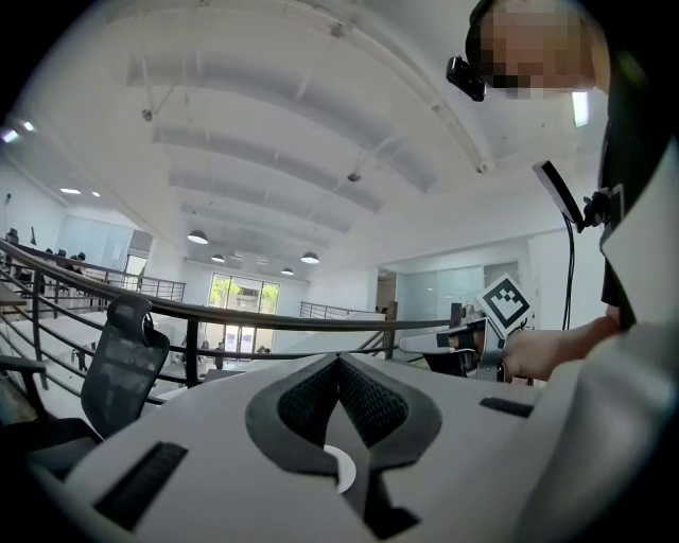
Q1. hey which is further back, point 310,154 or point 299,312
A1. point 299,312

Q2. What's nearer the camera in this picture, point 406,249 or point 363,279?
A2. point 406,249

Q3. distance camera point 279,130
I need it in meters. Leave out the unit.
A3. 2.19

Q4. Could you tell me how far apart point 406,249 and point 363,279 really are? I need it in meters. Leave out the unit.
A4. 1.80

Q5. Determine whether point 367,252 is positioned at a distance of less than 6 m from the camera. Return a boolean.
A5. True

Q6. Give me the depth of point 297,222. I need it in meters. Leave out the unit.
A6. 5.12

